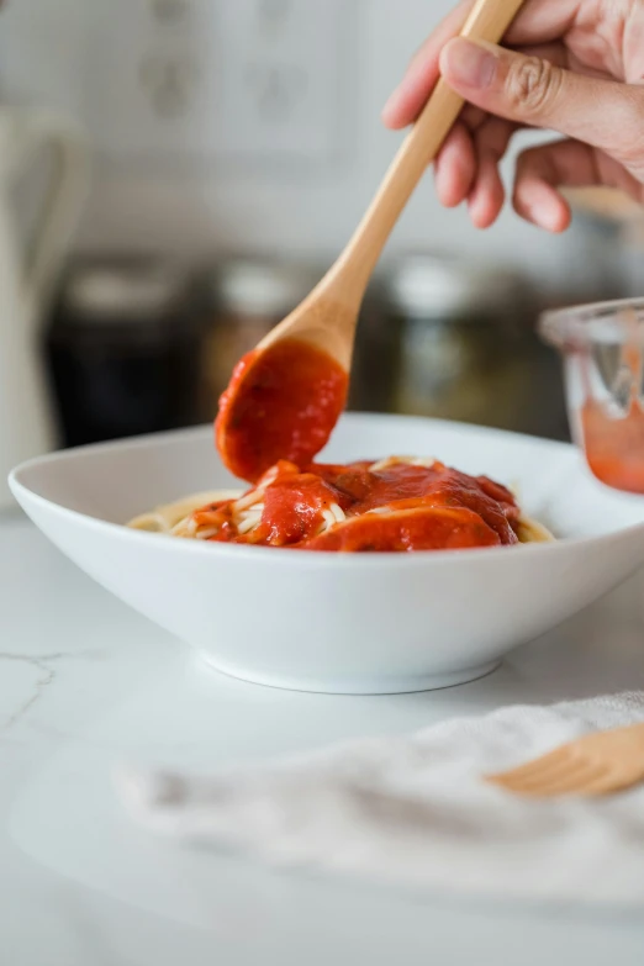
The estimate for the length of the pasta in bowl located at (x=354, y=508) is 5.2 inches.
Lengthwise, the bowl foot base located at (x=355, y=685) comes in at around 3.5 inches.
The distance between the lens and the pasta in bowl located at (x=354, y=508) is 21.3 inches.
